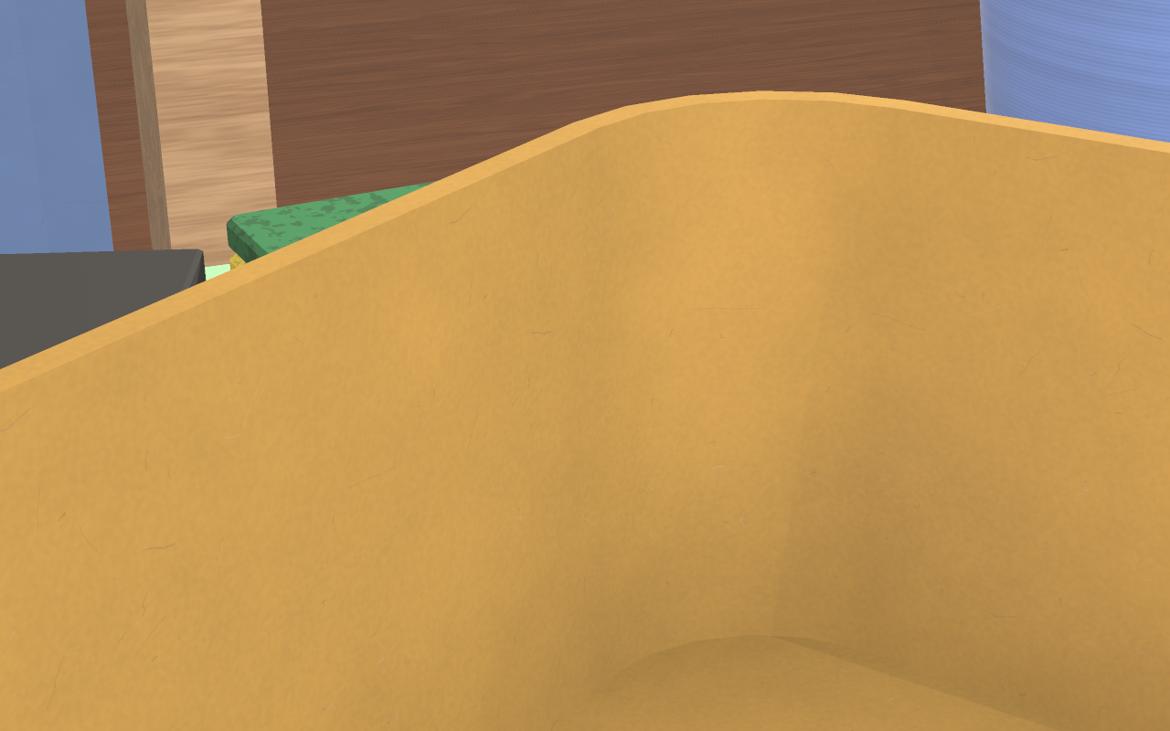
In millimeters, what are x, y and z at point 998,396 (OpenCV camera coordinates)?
(52, 4, 245)

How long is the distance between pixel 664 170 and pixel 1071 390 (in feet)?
0.187

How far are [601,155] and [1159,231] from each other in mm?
66

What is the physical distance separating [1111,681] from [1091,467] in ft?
0.097

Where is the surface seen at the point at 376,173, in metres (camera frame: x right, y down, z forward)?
(-0.340, -0.314, 3.179)

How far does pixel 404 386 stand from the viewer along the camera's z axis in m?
0.212

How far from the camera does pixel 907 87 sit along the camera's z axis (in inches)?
142.20

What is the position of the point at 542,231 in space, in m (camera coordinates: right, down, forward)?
(-0.005, -0.016, 0.228)

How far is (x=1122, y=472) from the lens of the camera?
23.9 cm

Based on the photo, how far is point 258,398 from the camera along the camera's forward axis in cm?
19.3

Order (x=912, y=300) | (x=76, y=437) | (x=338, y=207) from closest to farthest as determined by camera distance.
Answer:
(x=76, y=437) < (x=912, y=300) < (x=338, y=207)

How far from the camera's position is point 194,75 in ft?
5.040

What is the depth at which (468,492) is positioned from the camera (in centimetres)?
22.7

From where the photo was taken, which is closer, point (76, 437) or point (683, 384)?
point (76, 437)

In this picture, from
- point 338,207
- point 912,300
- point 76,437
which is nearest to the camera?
point 76,437

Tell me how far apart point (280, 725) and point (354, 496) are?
25 millimetres

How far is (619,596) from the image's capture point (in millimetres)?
262

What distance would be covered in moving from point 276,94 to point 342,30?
0.488 metres

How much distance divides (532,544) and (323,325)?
54mm

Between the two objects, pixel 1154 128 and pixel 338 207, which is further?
pixel 338 207

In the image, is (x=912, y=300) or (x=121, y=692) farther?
(x=912, y=300)

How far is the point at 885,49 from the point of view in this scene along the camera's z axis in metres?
3.863

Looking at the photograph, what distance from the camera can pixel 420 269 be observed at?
210mm
